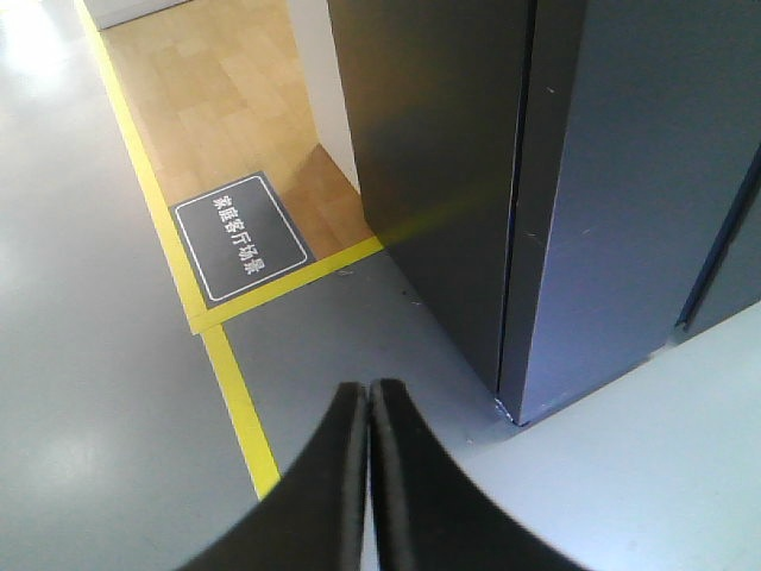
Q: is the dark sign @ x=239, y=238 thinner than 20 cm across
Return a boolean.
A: false
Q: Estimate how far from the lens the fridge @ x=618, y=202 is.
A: Maybe 71.4 cm.
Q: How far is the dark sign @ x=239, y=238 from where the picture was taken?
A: The depth is 150.7 cm.
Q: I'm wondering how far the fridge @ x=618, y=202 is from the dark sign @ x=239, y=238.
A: Looks like 102.2 cm.
